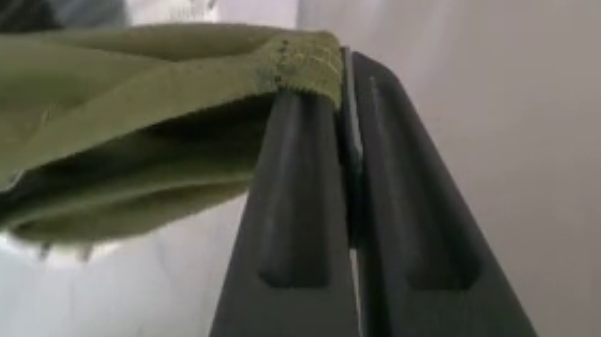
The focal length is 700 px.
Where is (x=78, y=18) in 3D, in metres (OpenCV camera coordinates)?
(-0.280, -0.190, 0.847)

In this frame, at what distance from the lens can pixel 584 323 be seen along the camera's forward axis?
0.970m

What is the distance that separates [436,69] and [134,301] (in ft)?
2.164

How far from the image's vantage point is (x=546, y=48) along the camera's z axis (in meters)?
1.137

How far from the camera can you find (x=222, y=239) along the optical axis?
125.1 centimetres

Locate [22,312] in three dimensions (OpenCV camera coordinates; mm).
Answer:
(-389, 200, 979)

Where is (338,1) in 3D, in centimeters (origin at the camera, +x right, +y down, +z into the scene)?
(8.3, -36.2, 146.0)

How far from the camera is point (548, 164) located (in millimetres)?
1073

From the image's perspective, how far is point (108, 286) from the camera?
1.076 metres

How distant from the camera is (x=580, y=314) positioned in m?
0.978

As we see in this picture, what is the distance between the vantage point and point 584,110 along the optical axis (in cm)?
106.6

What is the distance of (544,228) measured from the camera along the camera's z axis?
3.441 feet

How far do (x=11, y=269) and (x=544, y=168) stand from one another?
2.624ft

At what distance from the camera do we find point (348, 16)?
4.684 ft
